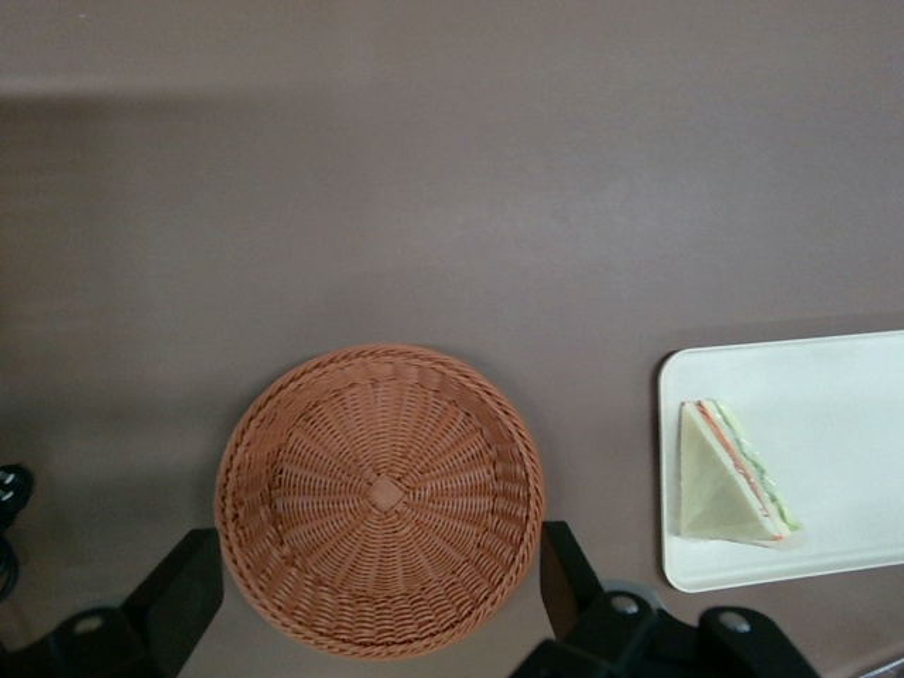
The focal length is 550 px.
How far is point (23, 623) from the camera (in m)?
0.516
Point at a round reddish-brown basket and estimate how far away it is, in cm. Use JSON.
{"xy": [382, 480], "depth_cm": 53.0}
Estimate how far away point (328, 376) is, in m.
0.488
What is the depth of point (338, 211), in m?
0.516
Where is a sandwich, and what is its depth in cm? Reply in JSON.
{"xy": [732, 502], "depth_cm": 52.5}
